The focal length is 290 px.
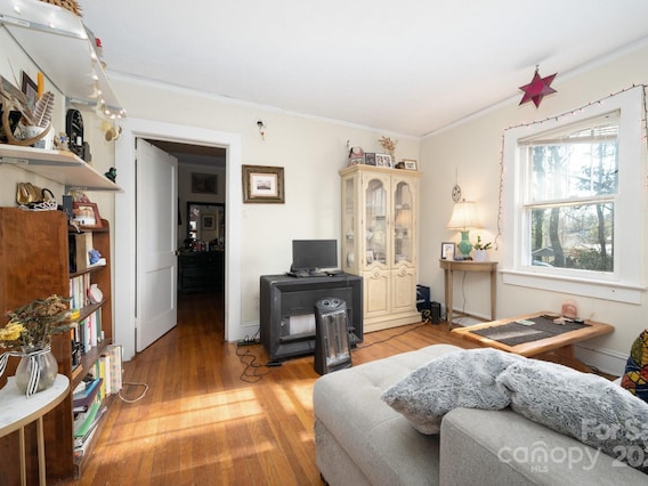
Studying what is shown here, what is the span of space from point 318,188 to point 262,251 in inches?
39.8

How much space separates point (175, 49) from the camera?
232 centimetres

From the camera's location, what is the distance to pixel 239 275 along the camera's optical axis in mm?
3137

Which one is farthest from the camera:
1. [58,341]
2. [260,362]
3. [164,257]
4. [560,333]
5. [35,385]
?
[164,257]

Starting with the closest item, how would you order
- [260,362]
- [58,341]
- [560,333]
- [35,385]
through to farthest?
1. [35,385]
2. [58,341]
3. [560,333]
4. [260,362]

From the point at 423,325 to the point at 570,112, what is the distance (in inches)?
104

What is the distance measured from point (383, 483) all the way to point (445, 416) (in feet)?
1.06

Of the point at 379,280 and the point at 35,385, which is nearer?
the point at 35,385

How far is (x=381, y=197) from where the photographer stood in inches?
140

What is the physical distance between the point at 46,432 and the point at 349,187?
10.2 ft

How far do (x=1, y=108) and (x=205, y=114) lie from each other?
1.89 m

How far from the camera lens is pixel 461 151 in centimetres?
356

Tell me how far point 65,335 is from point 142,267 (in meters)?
1.62

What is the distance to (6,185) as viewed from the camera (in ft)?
4.64

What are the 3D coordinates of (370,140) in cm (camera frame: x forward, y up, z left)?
(384, 135, -62)

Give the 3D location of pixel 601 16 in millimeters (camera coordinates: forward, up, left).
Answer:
(1873, 1503, -1848)

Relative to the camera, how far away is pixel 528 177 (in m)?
2.95

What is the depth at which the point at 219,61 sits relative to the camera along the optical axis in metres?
2.46

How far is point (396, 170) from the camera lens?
3.54 meters

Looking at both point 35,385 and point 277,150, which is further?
point 277,150

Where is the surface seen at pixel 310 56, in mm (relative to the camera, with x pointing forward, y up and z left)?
(2373, 1510, 101)

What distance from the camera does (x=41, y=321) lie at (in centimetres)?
114

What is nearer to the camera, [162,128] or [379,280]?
[162,128]
